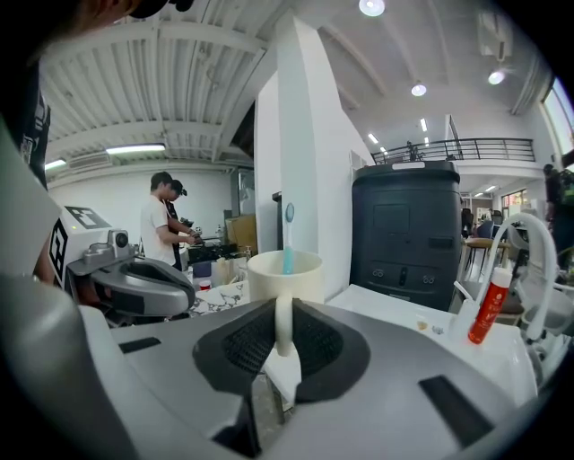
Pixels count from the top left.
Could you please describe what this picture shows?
A gripper is at the handle of a white mug with a toothbrush in it, in a bright, high-ceilinged workspace with a big dark container, a white sink area and people standing in the background.
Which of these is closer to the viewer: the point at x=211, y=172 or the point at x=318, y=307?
The point at x=318, y=307.
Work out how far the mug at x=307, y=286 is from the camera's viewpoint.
11.5cm.
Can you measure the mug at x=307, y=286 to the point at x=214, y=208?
365.6cm.
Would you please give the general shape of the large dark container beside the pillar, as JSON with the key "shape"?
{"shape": "rectangular box"}
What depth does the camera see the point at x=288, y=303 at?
10.3cm.
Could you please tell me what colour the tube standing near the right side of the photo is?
The tube is red with a white top.
